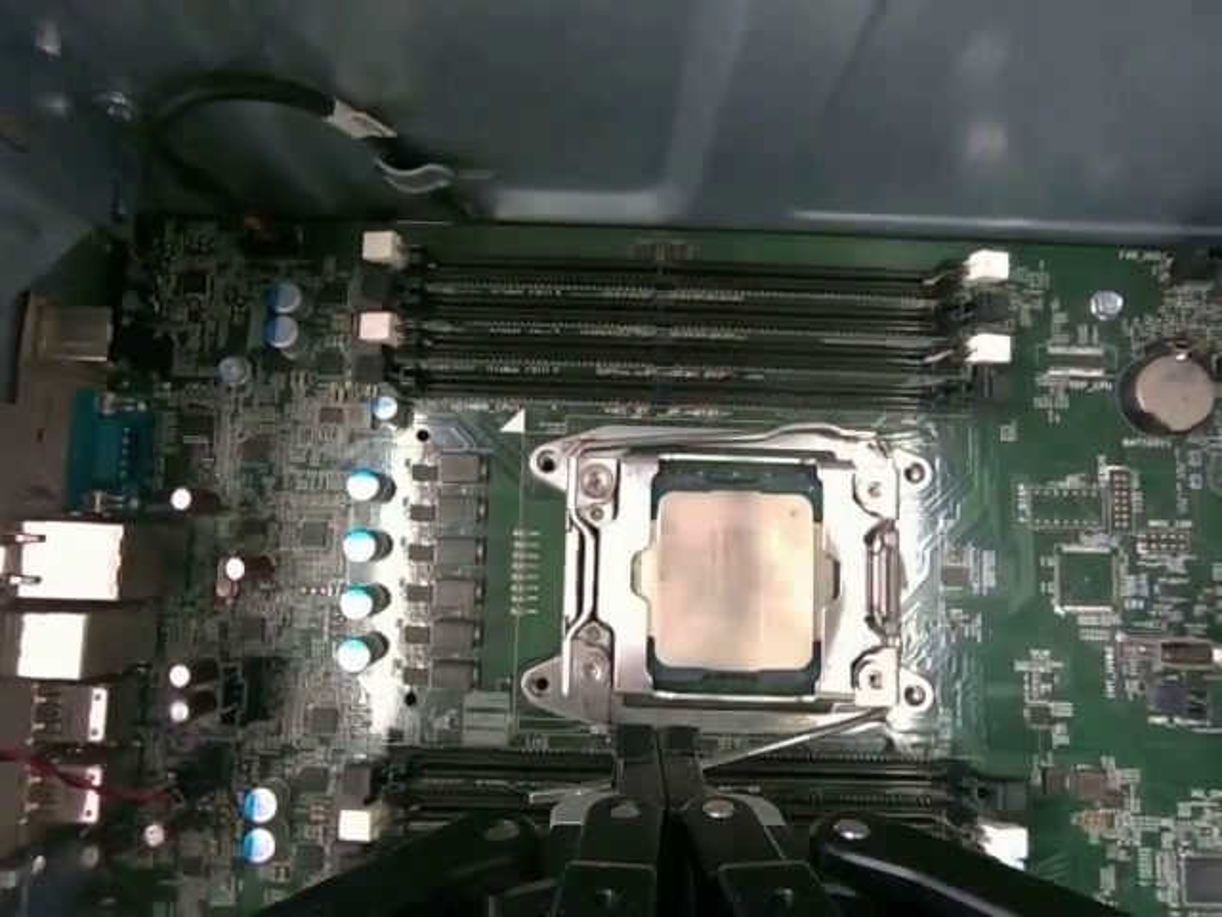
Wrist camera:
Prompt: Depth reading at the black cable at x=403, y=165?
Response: 17.7 cm from the camera.

